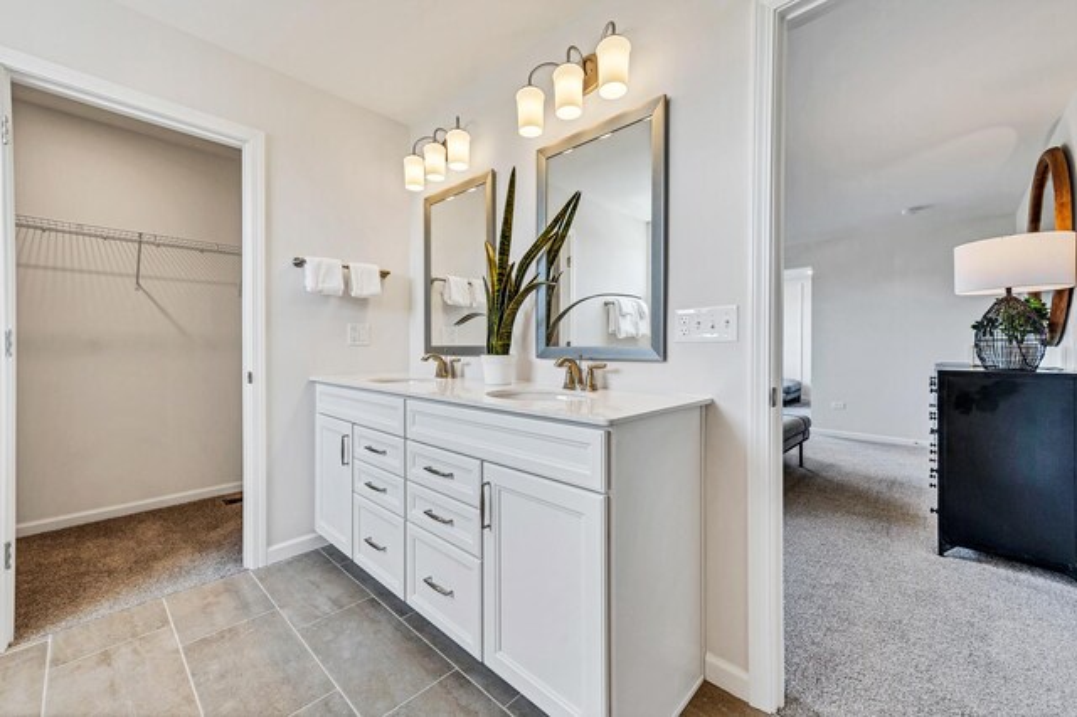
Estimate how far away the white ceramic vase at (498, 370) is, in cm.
186.6
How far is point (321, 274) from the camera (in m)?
2.213
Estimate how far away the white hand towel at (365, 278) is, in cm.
235.7
